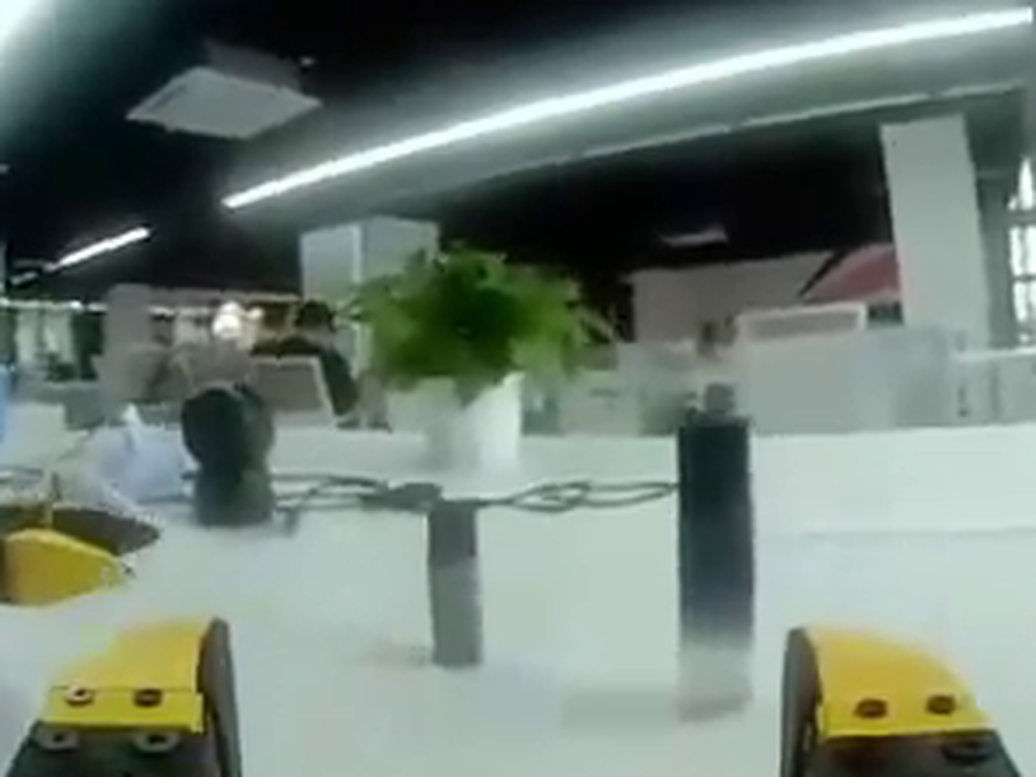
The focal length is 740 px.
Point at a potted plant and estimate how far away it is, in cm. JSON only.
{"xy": [467, 320], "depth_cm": 97.9}
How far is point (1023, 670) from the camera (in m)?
0.234
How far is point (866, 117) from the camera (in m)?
4.810
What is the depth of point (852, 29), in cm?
356.2
